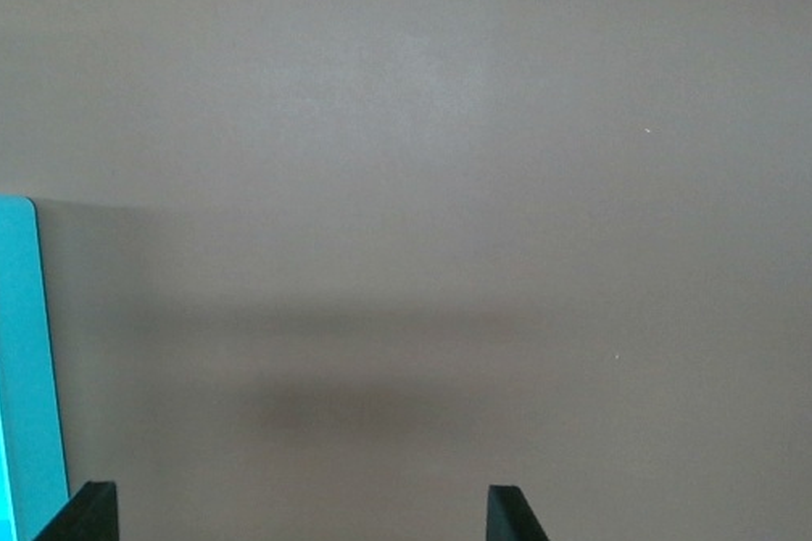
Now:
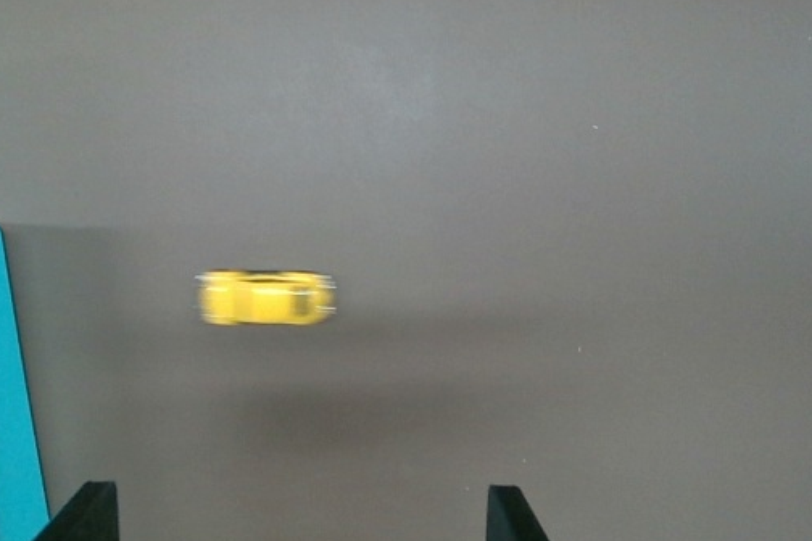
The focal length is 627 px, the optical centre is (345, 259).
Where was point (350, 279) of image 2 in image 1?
[384, 271]
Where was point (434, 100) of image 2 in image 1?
[483, 94]
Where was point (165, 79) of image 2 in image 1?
[209, 60]
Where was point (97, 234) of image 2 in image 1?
[132, 214]
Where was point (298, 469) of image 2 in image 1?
[324, 463]
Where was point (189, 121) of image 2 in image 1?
[232, 104]
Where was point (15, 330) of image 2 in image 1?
[44, 308]
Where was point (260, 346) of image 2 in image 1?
[291, 337]
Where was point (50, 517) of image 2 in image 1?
[70, 498]
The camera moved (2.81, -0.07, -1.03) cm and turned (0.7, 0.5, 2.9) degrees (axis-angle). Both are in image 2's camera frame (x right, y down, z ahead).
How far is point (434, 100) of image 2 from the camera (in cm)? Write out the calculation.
Same point in image 1: (483, 94)
Lens distortion: small
Corrected for the turn = (483, 94) rotated by (-0.7, -0.5, -2.9) degrees = (469, 96)
Parallax in x = 469 − 434 = 35 px
Pixels from centre = 469 − 345 = 124 px
Depth = (focal length × move right − pixels from centre × move ahead) ÷ parallax = (627 × 2.81 − 124 × (-1.03)) ÷ 35 = (1761.87 − (-127.72)) ÷ 35 = 1889.59 ÷ 35 = 54.0 cm
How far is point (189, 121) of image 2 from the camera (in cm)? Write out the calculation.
Same point in image 1: (232, 104)
Lens distortion: small
Corrected for the turn = (232, 104) rotated by (-0.7, -0.5, -2.9) degrees = (219, 118)
Parallax in x = 219 − 189 = 30 px
Pixels from centre = 219 − 345 = -126 px
Depth = (focal length × move right − pixels from centre × move ahead) ÷ parallax = (627 × 2.81 − (-126) × (-1.03)) ÷ 30 = (1761.87 − 129.78) ÷ 30 = 1632.09 ÷ 30 = 54.4 cm
